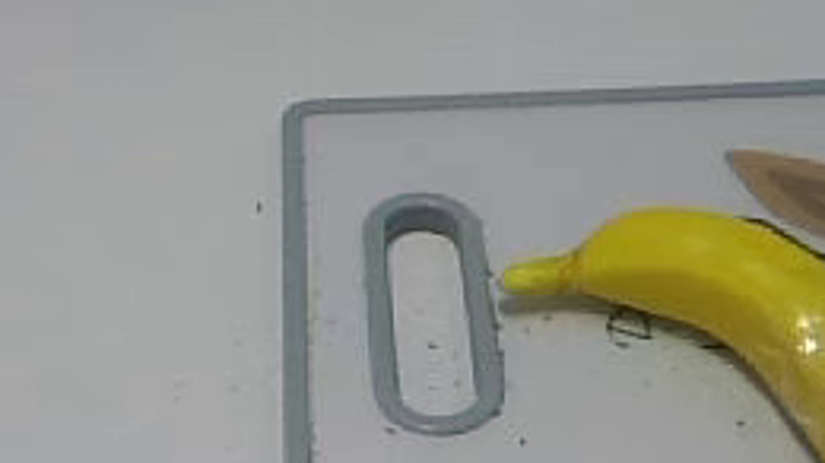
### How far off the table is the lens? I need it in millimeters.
360

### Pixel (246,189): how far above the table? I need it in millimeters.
0

